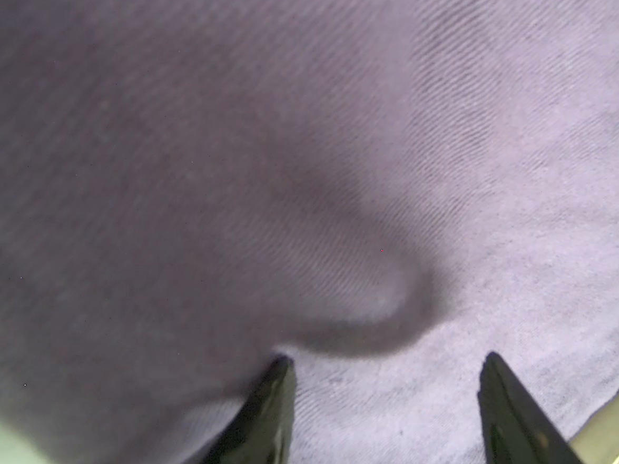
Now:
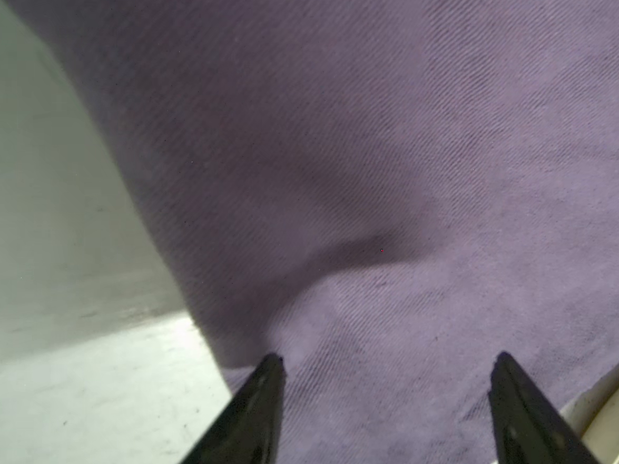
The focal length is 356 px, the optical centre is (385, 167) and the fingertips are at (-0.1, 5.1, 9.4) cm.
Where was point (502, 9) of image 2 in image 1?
[513, 56]
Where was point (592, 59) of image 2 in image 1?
[606, 116]
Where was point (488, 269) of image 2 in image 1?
[466, 349]
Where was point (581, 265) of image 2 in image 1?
[561, 330]
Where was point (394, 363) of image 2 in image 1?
[346, 456]
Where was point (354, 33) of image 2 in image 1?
[311, 90]
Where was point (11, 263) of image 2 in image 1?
out of view
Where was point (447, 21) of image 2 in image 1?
[441, 67]
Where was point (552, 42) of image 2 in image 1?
[566, 96]
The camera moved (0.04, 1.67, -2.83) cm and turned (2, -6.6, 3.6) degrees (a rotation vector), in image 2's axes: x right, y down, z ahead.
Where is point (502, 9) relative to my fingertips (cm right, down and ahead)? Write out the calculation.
In image 1: (513, 56)
Lens distortion: small
Without the rotation = (513, 56) rotated by (-2, 6.6, -3.6) degrees = (552, 55)
Shift in x = 552 − 502 = 50 px
Pixels from centre = 552 − 385 = 167 px
Depth = (focal length × move right − pixels from centre × move ahead) ÷ shift = (356 × 0.04 − 167 × (-2.83)) ÷ 50 = (14.24 − (-472.61)) ÷ 50 = 486.85 ÷ 50 = 9.7 cm
Right of the camera ≈ 3.2 cm
Down from the camera ≈ -4.0 cm
From the fingertips = (right, down, depth) − fingertips = (3.2, -4.0, 9.7) − (-0.1, 5.1, 9.4) = (3.3, -9.1, 0.3) cm
Would the fingertips close on that exact spot? no
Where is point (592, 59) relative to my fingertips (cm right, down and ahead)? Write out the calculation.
In image 1: (606, 116)
Lens distortion: small
Without the rotation = (606, 116) rotated by (-2, 6.6, -3.6) degrees = (662, 109)
Shift in x = 662 − 592 = 70 px
Pixels from centre = 662 − 385 = 277 px
Depth = (focal length × move right − pixels from centre × move ahead) ÷ shift = (356 × 0.04 − 277 × (-2.83)) ÷ 70 = (14.24 − (-783.91)) ÷ 70 = 798.15 ÷ 70 = 11.4 cm
Right of the camera ≈ 6.6 cm
Down from the camera ≈ -3.2 cm
From the fingertips = (right, down, depth) − fingertips = (6.6, -3.2, 11.4) − (-0.1, 5.1, 9.4) = (6.7, -8.3, 2.0) cm
Would the fingertips close on that exact spot? no
